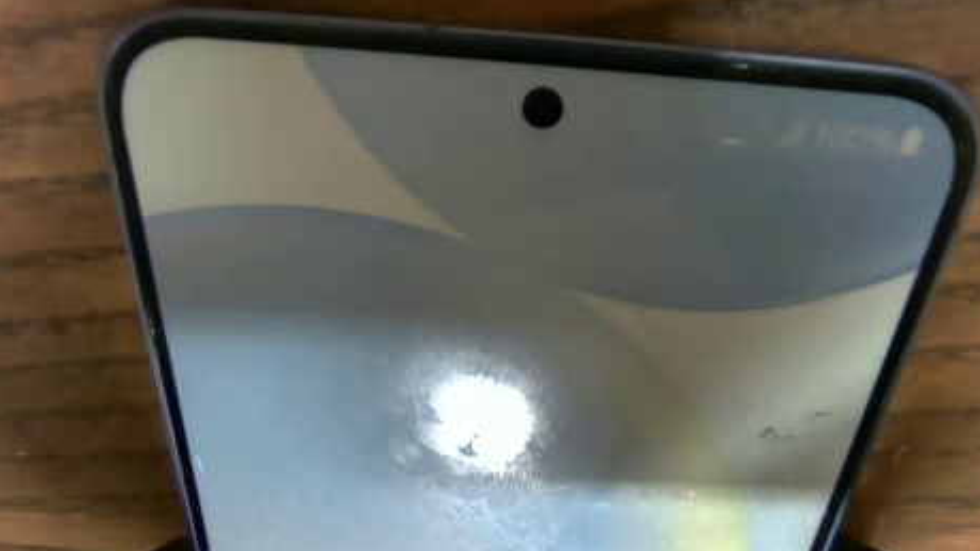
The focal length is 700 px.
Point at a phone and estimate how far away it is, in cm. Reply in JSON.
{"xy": [536, 263], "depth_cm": 7.0}
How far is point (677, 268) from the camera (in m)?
0.070
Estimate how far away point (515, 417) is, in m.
0.079
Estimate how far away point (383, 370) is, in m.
0.076
